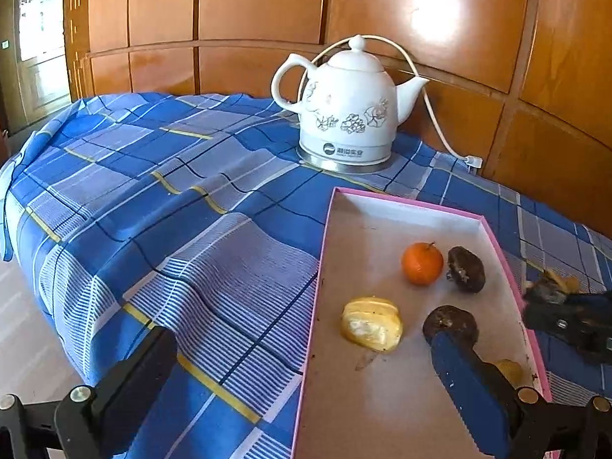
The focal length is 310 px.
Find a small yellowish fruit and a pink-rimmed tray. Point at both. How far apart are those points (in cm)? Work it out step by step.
Small yellowish fruit: at (370, 321), depth ≈ 21.1 cm
Pink-rimmed tray: at (384, 443), depth ≈ 16.1 cm
Offset across the image ≈ 7.3 cm
Depth offset = 21.1 − 16.1 = 5.0 cm
Straight-line distance = √(offset across the image² + depth offset²) = √(7.3² + 5.0²) = 8.8 cm
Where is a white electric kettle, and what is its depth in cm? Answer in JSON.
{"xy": [351, 110], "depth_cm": 38.5}
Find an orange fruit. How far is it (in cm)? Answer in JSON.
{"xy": [423, 260], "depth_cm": 25.4}
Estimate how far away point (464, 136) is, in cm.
50.1
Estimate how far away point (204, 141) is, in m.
0.455
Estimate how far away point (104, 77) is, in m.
0.956
